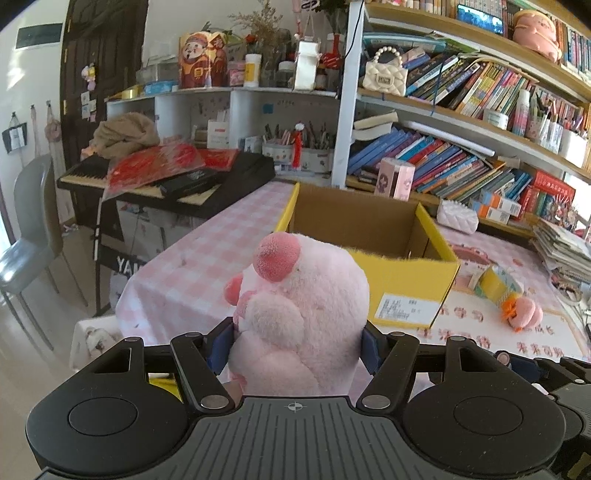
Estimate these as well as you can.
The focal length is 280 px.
Compute the depth of the surface at (x=188, y=339) in camera coordinates. I need it in centimeters. Answer: 9.4
I'd like the distance from the camera to the surface at (x=501, y=220). I need it in centimeters. Answer: 70.2
150 cm — is the surface at (x=434, y=184) closer than that to the camera? Answer: yep
3 cm — is the surface at (x=342, y=400) closer than that to the camera? Answer: nope
Looking at this photo, what's the depth of the surface at (x=481, y=283) in centimeters? Answer: 44.1
